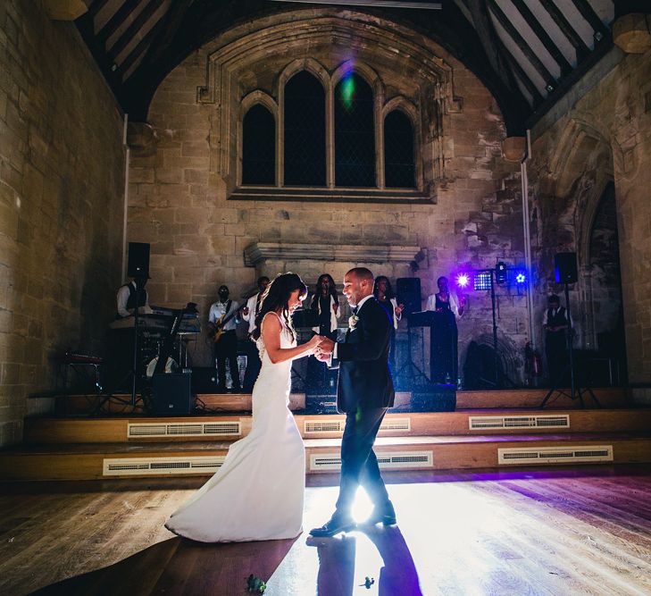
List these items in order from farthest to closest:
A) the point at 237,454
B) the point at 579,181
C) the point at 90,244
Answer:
the point at 579,181 > the point at 90,244 > the point at 237,454

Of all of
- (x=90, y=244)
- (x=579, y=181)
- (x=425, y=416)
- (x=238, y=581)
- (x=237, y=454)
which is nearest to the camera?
(x=238, y=581)

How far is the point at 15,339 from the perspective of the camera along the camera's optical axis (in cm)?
525

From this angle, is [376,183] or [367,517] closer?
[367,517]

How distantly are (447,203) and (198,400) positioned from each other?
5.44 m

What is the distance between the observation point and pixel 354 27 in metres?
9.60

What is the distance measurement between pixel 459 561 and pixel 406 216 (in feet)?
24.1

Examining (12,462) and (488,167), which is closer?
(12,462)

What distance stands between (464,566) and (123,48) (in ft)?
27.0

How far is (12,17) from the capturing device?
17.1 ft

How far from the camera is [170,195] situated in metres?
9.05

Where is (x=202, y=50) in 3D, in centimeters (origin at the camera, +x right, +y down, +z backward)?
(-207, -415, -934)

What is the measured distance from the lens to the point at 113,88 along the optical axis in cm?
823

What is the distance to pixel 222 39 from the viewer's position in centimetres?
936

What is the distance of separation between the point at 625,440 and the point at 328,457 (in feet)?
9.13

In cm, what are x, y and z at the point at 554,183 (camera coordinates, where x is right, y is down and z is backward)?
(371, -186, -904)

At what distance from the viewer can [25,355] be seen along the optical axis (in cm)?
544

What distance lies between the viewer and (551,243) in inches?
360

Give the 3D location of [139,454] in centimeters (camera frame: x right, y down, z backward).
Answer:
(-158, 133, -473)

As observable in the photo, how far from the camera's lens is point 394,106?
33.4 ft

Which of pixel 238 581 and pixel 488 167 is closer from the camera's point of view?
pixel 238 581

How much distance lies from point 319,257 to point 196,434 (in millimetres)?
4211

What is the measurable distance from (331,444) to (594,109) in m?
5.98
